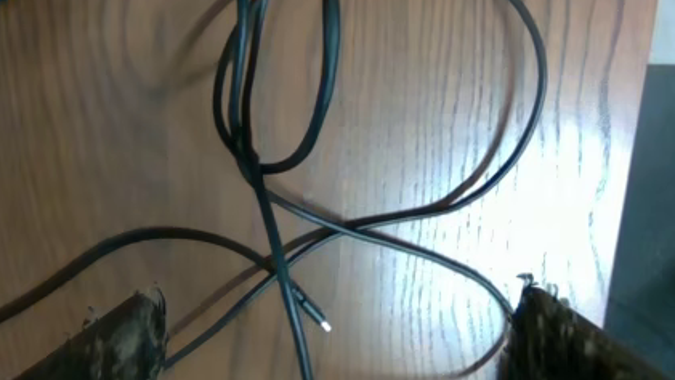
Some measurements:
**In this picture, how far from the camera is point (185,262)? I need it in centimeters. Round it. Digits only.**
30

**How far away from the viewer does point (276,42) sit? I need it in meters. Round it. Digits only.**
0.27

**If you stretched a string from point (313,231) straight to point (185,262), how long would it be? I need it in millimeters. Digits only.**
75

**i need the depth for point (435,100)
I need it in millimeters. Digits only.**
287

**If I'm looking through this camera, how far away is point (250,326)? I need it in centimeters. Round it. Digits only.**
31

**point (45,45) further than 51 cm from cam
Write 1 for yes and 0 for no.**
0

